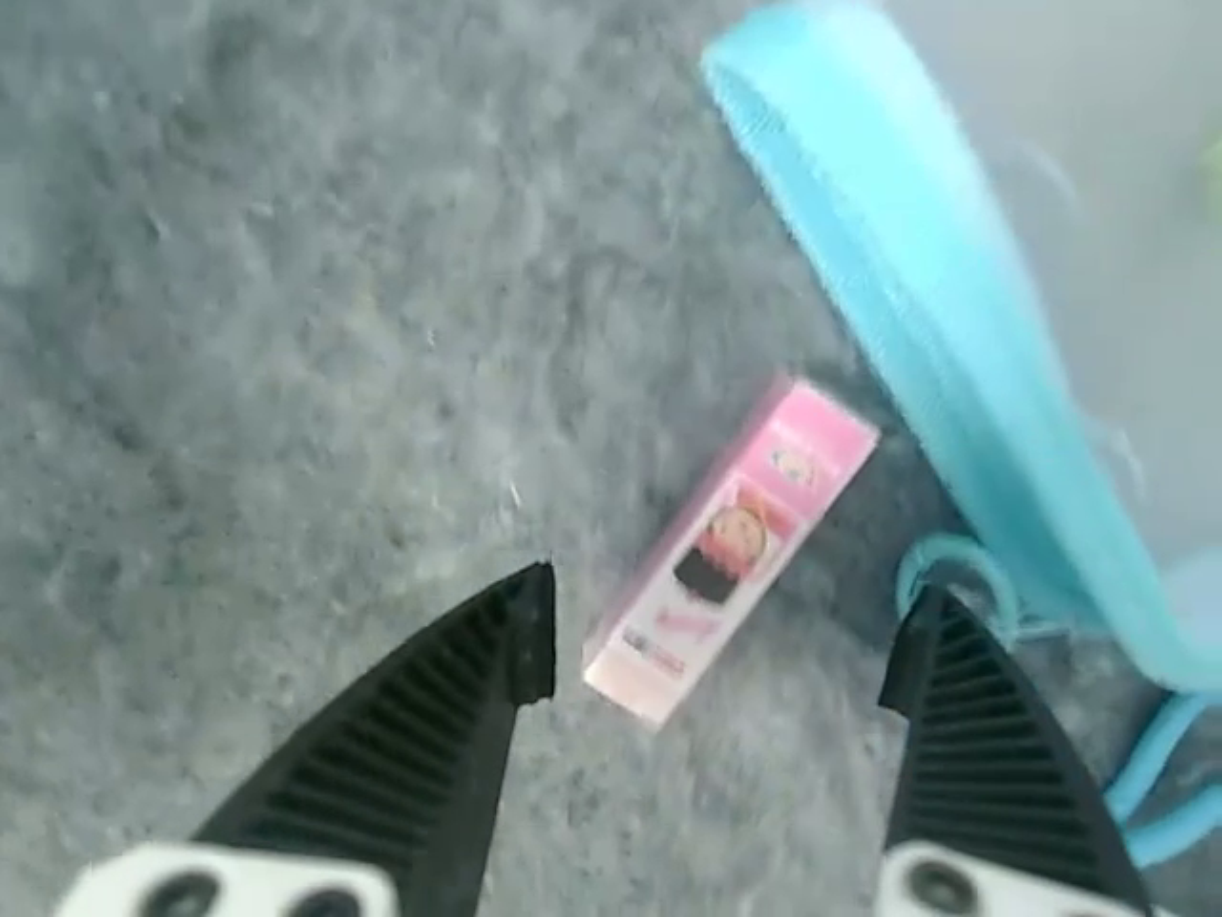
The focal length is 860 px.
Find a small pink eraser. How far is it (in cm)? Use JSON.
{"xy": [799, 449], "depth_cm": 13.5}
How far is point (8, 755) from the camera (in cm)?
15.8
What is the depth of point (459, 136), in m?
0.136
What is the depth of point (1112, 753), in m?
0.157
